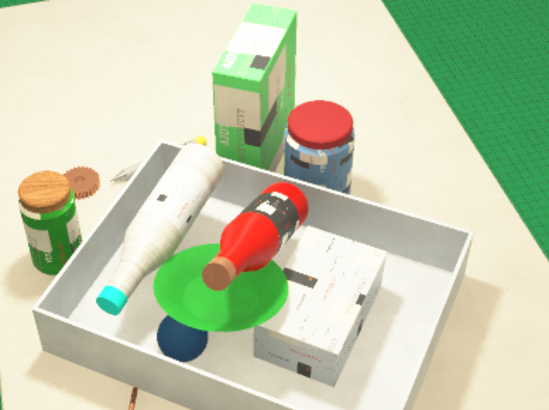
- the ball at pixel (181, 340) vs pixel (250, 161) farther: Pixel (250, 161).
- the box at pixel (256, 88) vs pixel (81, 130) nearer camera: The box at pixel (256, 88).
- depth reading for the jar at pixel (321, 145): 117.7 centimetres.
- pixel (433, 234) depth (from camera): 116.9 centimetres.
